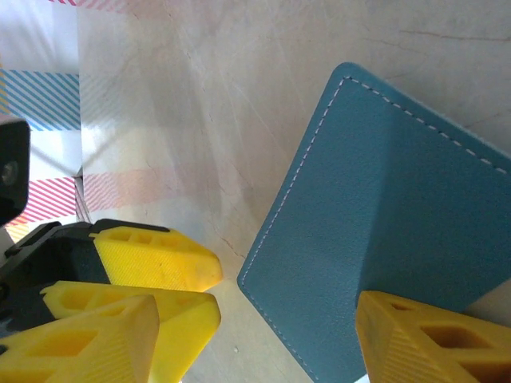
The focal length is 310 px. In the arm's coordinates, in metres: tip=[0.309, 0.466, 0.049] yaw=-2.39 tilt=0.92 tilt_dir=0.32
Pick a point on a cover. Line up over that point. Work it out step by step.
Cover: pixel (383, 215)
Where the gripper would land: (306, 289)
Offset right in the picture ≈ 0.027 m
Offset up in the picture ≈ 0.030 m
Picture right, in the arm's axes = (cos(yaw), sin(yaw)) = (cos(-2.39), sin(-2.39)) = (-0.731, -0.683)
Picture up, in the arm's axes = (-sin(yaw), cos(yaw)) = (0.683, -0.731)
Move = offset right × picture right + offset up × picture up = 0.027 × (-0.731, -0.683) + 0.030 × (0.683, -0.731) = (0.001, -0.040) m
New position = tip + move = (0.309, 0.466) + (0.001, -0.040) = (0.310, 0.426) m
Length of the move = √(0.001² + (-0.040)²) = 0.040 m
Lined up before the move (within 0.02 m)? 0.040 ≥ 0.02, so no
